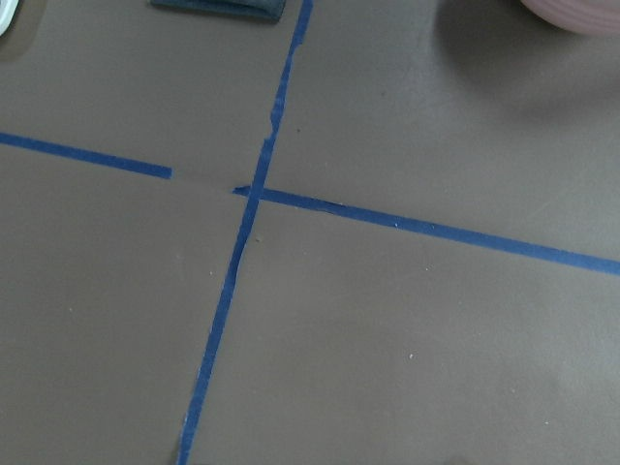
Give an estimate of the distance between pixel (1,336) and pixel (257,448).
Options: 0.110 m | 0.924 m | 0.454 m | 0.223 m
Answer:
0.223 m
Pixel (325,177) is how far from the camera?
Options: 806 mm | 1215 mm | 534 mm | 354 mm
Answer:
354 mm
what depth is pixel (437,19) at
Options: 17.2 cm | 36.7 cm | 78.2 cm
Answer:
36.7 cm
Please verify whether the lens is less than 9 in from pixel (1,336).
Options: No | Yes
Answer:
No
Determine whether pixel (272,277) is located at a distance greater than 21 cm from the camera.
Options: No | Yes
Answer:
Yes
